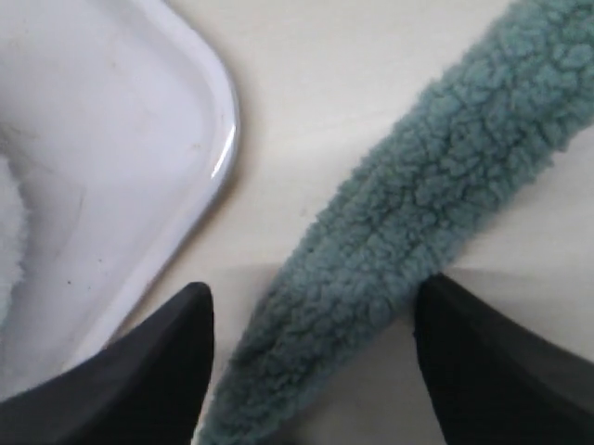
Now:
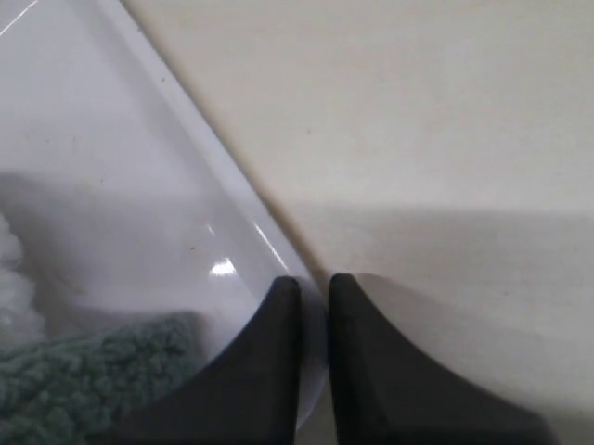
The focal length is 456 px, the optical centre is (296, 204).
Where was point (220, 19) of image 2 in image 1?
out of view
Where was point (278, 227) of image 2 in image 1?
[184, 17]
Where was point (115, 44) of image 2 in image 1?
out of view
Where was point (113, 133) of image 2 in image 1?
out of view
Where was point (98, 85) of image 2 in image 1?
out of view
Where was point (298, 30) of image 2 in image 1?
out of view
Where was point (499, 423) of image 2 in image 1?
on the gripper
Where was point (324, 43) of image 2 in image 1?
out of view
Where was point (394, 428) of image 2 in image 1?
on the gripper
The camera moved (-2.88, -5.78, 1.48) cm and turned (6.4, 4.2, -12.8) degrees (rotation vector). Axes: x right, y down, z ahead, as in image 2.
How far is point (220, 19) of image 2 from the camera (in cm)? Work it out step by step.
Same point in image 1: out of view, so can't triangulate
Depth by eye ≈ 15.3 cm
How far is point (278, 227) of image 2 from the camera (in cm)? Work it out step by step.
Same point in image 1: (184, 17)
Lens distortion: small
Without the rotation = (184, 17) rotated by (-6.4, -4.2, 12.8) degrees = (192, 48)
Shift in y = 48 - 227 = -179 px
Pixels from centre = 48 - 204 = -156 px
Depth = (focal length × move down - pixels from centre × move ahead) / shift = (456 × (-5.78) - (-156) × 1.48) / (-179) = (-2635.68 - (-230.88)) / (-179) = -2404.8 / (-179) = 13.4 cm
